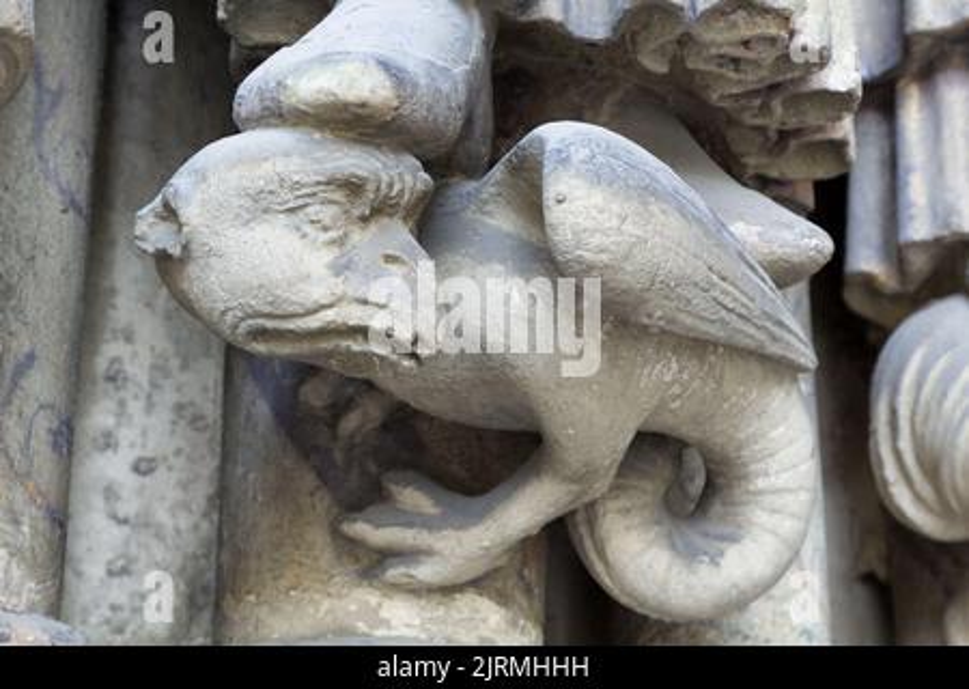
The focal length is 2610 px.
wondering how long the stone sculpture at (520, 233) is
Tell me briefly.
Answer: I make the stone sculpture at (520, 233) about 1.4 feet.
What's the camera depth reading for the stone sculpture at (520, 233)? Tell me briefly.
Answer: The stone sculpture at (520, 233) sits about 5.1 feet away.
